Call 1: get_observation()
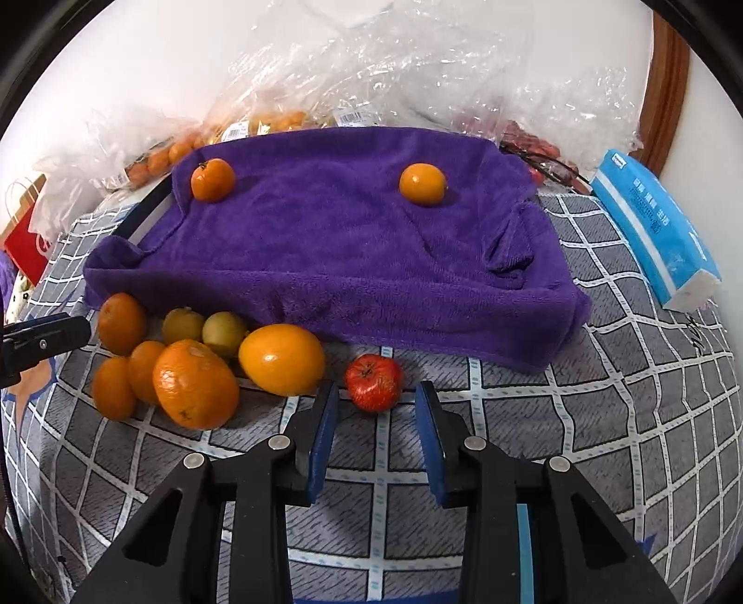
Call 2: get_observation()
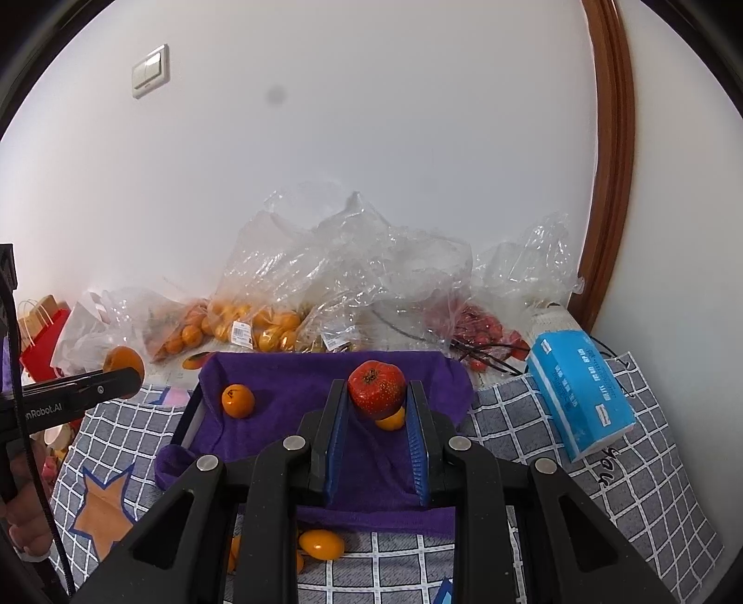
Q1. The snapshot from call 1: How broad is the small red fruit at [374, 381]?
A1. My estimate is 2.4 centimetres.

